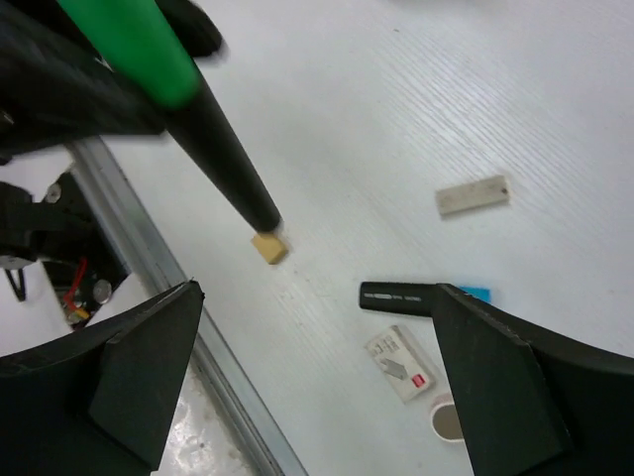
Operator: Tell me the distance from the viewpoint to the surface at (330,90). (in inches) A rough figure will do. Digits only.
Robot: 15
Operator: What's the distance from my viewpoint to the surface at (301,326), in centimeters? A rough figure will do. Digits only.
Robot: 37
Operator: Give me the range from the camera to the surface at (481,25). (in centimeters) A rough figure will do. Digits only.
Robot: 33
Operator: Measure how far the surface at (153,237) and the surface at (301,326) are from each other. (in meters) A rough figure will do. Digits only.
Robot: 0.22
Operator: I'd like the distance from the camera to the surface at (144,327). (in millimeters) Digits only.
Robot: 102
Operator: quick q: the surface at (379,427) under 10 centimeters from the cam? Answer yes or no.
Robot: No
